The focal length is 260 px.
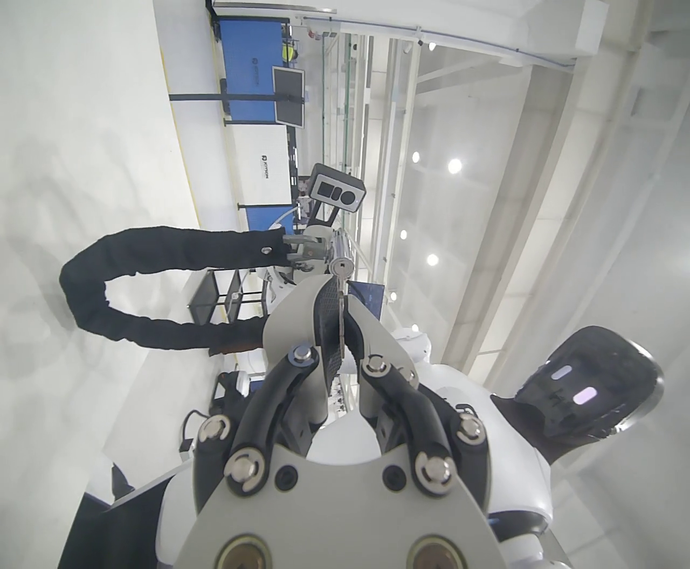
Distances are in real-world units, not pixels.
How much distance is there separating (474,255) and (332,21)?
3.59 m

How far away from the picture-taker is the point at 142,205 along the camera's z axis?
376mm

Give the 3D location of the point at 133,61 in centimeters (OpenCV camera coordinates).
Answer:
(-31.6, -35.8, 35.7)

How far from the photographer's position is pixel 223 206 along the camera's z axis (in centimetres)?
356.0

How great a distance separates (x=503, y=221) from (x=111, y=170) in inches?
174.75

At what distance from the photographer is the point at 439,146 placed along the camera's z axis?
160.43 inches

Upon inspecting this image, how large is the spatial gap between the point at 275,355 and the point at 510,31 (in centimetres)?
456.6

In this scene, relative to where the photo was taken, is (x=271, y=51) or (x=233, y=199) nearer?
(x=271, y=51)

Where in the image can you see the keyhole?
(342, 266)

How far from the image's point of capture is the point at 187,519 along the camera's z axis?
40.0 cm

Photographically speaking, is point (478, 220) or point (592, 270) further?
point (478, 220)

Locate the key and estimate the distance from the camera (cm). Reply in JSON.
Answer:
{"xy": [341, 318], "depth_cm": 12.0}

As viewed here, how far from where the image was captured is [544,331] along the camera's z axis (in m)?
3.63

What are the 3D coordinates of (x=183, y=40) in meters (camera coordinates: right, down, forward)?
(-1.497, -2.440, 2.255)

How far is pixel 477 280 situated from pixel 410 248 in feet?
4.66

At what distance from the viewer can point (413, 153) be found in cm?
458.0

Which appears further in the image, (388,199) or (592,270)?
(388,199)

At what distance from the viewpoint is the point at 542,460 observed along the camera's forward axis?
369mm

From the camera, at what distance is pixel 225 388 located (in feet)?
9.65
